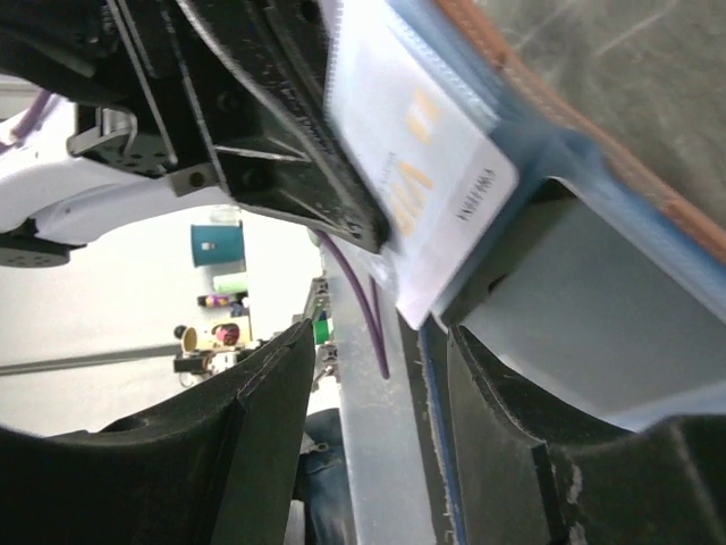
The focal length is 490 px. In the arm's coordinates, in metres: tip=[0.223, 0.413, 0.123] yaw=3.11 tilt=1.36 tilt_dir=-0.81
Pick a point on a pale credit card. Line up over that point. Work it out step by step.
Pale credit card: pixel (420, 170)
Spot straight below the gripper: (426, 328)
Offset right in the image: about 0.025 m
Offset up in the image: about 0.047 m
Image right, in the arm's axes = (cos(yaw), sin(yaw)) = (cos(3.11), sin(3.11)) = (-1.000, 0.032)
Image up, in the arm's axes = (-sin(yaw), cos(yaw)) = (-0.032, -1.000)
Move = offset right * image right + offset up * image up = 0.025 * (-1.000, 0.032) + 0.047 * (-0.032, -1.000) = (-0.027, -0.046) m
New position = tip + move = (0.223, 0.413) + (-0.027, -0.046) = (0.196, 0.367) m
Length of the move = sqrt((-0.027)^2 + (-0.046)^2) = 0.053 m
Lined up before moving (within 0.02 m)? 0.053 >= 0.02, so no
